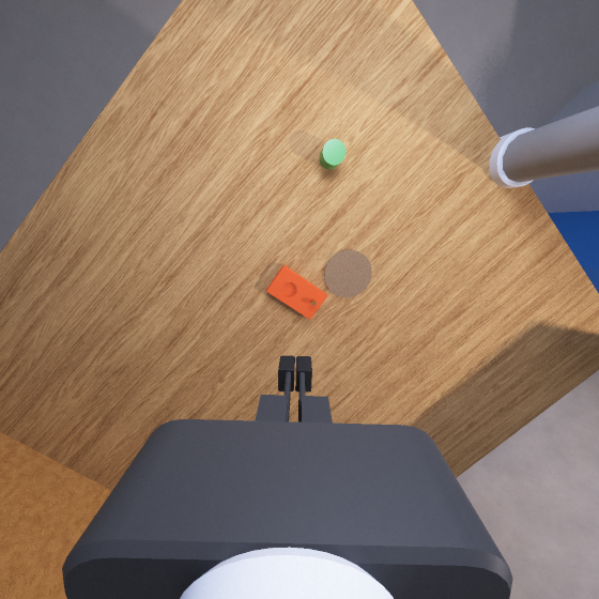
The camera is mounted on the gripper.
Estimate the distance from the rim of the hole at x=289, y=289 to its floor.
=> 5mm
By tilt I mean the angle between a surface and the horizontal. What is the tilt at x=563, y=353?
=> 0°
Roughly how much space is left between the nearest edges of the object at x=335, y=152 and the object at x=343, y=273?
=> 137mm
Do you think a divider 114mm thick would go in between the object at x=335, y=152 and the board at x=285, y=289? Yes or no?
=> yes
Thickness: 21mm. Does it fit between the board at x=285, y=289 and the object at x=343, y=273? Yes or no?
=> no
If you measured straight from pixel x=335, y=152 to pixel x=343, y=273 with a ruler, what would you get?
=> 199mm
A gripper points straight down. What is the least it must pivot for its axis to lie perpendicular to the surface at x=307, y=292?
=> 0°
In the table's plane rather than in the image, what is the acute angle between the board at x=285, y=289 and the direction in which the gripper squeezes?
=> 34°
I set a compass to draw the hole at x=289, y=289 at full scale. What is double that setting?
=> 28mm
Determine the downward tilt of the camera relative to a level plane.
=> 73°
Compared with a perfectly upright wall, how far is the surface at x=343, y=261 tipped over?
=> 90°
